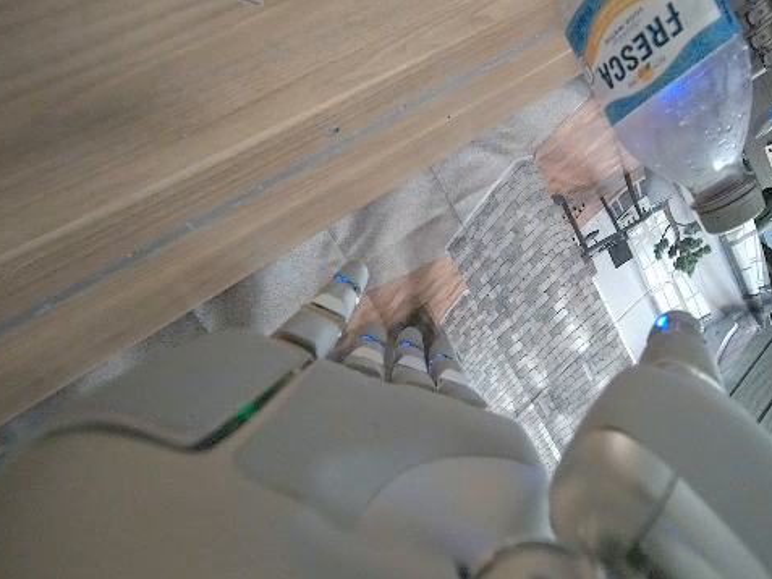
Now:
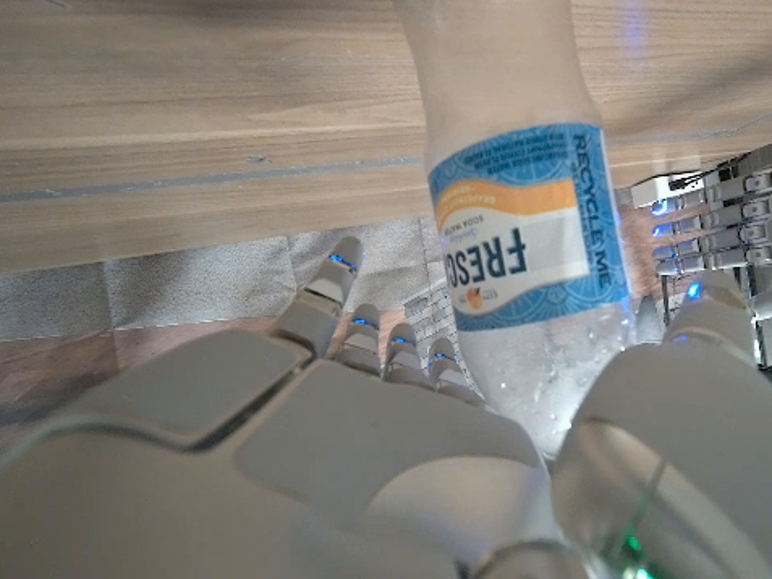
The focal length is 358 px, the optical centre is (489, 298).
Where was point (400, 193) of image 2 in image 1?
[420, 139]
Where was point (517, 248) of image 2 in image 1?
[673, 16]
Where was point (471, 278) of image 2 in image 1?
[640, 60]
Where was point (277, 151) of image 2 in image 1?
[349, 115]
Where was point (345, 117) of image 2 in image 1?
[404, 54]
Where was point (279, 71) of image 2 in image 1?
[372, 18]
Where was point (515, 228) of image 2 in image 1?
[669, 3]
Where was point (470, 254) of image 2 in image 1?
[636, 42]
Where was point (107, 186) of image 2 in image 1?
[226, 204]
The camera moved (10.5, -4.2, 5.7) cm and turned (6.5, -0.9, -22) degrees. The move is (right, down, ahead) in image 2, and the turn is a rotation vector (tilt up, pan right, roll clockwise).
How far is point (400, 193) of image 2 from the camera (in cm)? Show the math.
In image 1: (420, 139)
Lens distortion: small, but non-square pixels can throw off triangulation
Depth ≈ 46.3 cm
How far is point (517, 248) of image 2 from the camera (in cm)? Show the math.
In image 1: (673, 16)
Lens distortion: small, but non-square pixels can throw off triangulation
Depth ≈ 10.4 cm
